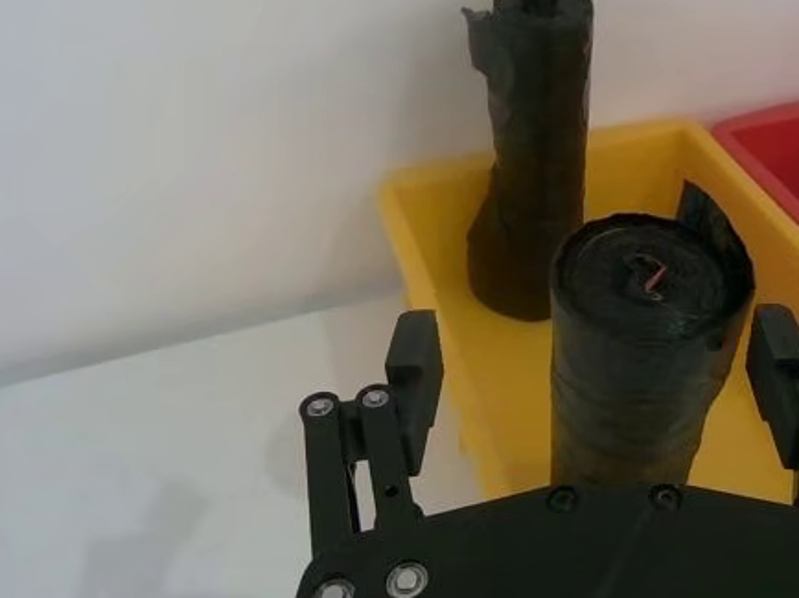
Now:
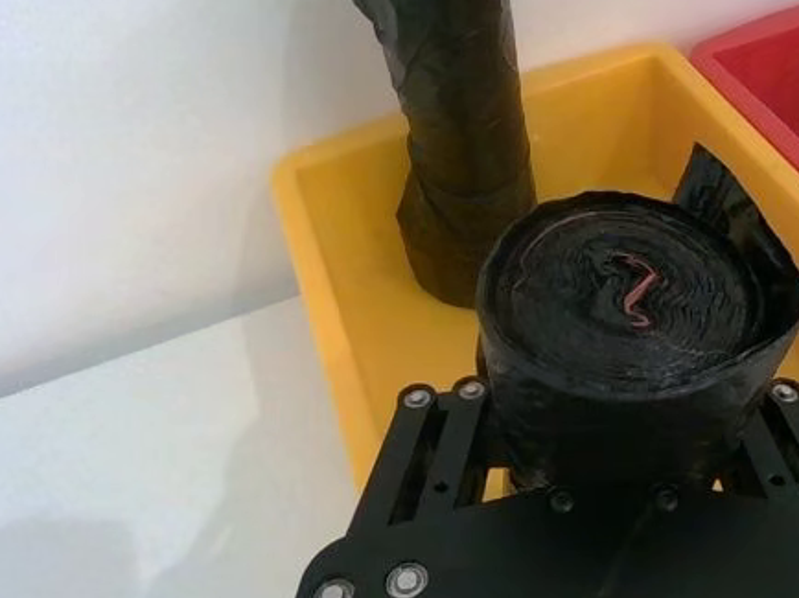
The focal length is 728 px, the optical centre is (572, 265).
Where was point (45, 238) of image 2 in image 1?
[184, 224]
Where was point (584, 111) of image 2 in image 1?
[624, 167]
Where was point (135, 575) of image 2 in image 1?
[237, 504]
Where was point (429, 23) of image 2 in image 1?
[536, 82]
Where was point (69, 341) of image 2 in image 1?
[175, 317]
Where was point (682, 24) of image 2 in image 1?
[706, 106]
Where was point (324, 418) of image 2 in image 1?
hidden
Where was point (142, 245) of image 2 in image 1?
[256, 240]
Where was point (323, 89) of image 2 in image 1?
[425, 127]
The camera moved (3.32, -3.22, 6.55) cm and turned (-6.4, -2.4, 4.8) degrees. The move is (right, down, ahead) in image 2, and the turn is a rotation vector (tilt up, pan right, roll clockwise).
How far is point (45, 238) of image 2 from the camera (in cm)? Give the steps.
In image 1: (184, 224)
Lens distortion: too large to triangulate
Estimated depth ~ 27.9 cm
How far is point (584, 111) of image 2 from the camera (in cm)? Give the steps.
In image 1: (624, 167)
Lens distortion: small
Without the rotation = (624, 167) rotated by (6.4, 2.4, -4.8) degrees = (644, 77)
Parallax in x = 644 - 584 = 60 px
Pixels from centre = 644 - 572 = 72 px
Depth = (focal length * move right - pixels from centre * move ahead) / parallax = (728 * 3.32 - 72 * 6.55) / 60 = (2416.96 - 471.6) / 60 = 1945.36 / 60 = 32.4 cm
